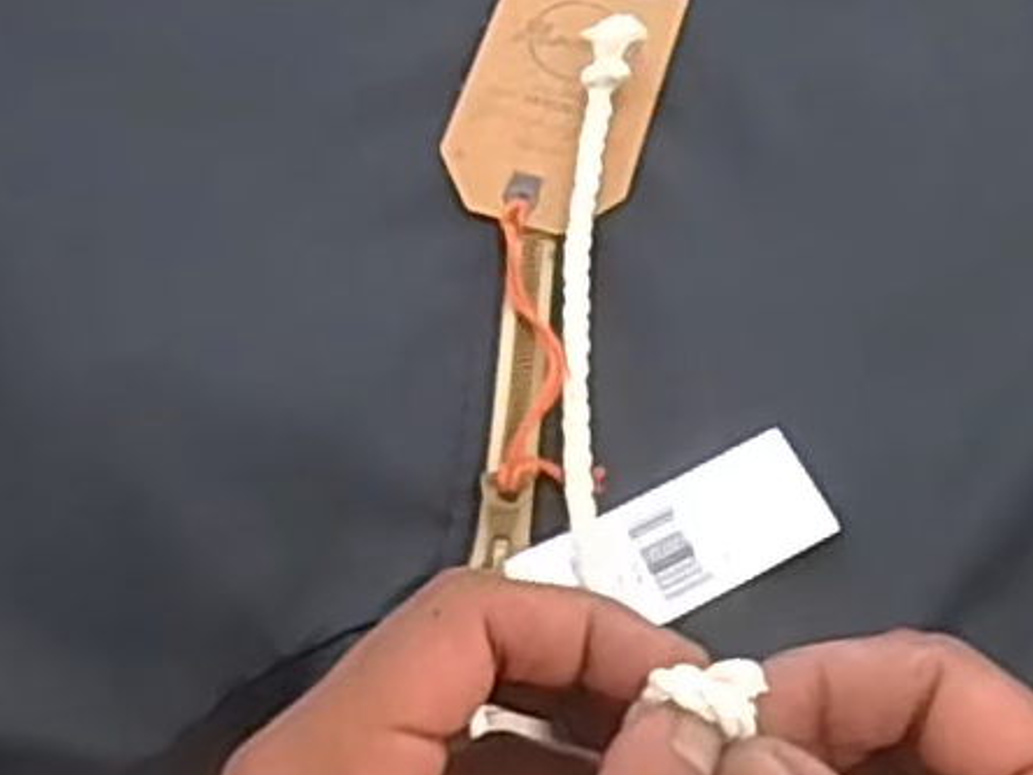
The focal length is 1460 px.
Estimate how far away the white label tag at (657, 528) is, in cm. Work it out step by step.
Opposite edges: (513, 579), (789, 441)
Actual size ~ 8.0 cm
Size in the image = sqrt((789 - 513)**2 + (579 - 441)**2) = 309 px
Depth = focal length * actual size / size in the image = 1460 * 8.0 / 309 = 37.8 cm
